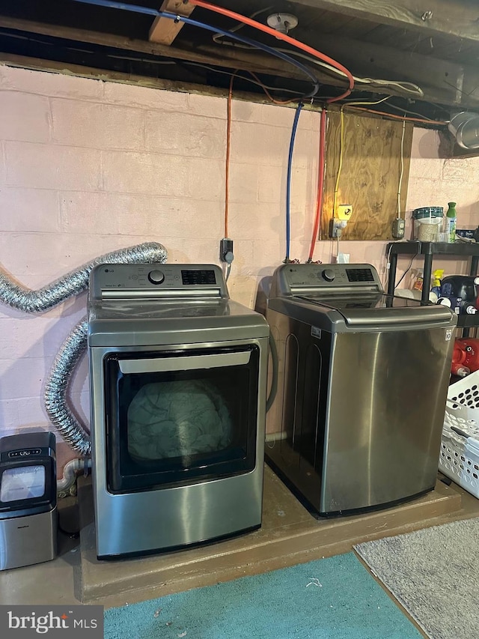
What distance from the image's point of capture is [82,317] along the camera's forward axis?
1.96m

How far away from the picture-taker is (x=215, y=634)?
1.36 m

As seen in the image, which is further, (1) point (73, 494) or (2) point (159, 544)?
(1) point (73, 494)

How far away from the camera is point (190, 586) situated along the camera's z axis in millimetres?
1529

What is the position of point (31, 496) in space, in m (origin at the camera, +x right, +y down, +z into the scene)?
(-0.78, 0.66, 1.62)

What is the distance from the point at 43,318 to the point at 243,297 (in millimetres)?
968

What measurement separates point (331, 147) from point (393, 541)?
1.91 metres

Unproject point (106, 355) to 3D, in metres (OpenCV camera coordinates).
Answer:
(-0.41, 0.11, 1.34)

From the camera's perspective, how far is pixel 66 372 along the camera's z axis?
6.11 feet

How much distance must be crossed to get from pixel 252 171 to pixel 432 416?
1426 mm

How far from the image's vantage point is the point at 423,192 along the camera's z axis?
2.59 metres

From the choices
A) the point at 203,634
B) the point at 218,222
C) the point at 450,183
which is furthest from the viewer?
the point at 450,183

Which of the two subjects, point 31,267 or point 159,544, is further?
point 31,267

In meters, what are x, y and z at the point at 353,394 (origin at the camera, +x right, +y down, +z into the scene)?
(0.44, 0.29, 1.67)

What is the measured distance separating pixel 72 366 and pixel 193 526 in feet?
2.75

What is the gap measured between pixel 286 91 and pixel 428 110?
923 millimetres

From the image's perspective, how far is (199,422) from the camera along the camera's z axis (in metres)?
1.55

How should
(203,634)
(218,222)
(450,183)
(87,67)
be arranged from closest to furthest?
(203,634), (87,67), (218,222), (450,183)

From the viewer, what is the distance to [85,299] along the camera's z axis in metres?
1.96

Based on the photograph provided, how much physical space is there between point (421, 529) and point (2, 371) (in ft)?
6.38

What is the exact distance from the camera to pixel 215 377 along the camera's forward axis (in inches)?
59.6

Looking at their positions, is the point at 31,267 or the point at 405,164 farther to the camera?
the point at 405,164

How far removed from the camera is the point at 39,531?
159 cm
